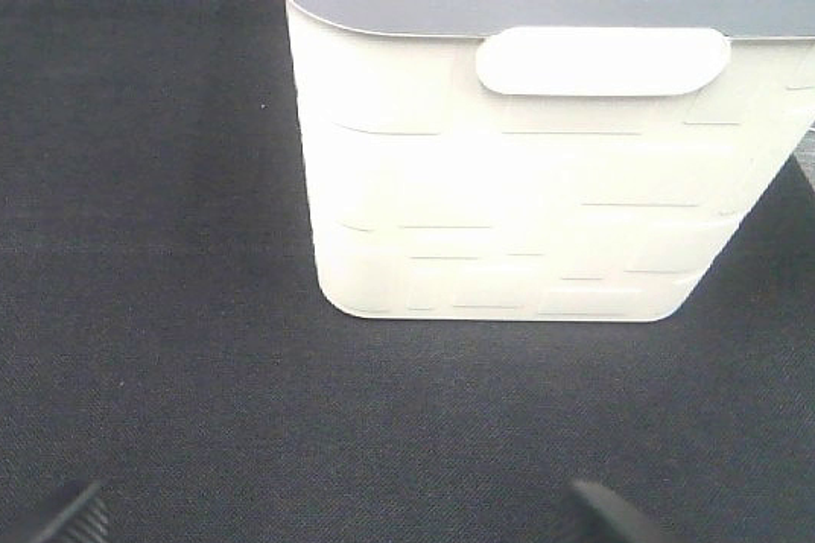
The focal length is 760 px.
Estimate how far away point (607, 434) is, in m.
0.372
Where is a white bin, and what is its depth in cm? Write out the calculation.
Position in the image: (519, 158)
Edge pixels: (304, 160), (785, 160)
Apparent size = 785 - 304 = 481 px
True size: about 20.0 cm
Depth = focal length * true size / apparent size = 760 * 20.0 / 481 = 31.6 cm
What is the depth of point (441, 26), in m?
0.268
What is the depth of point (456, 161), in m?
0.319
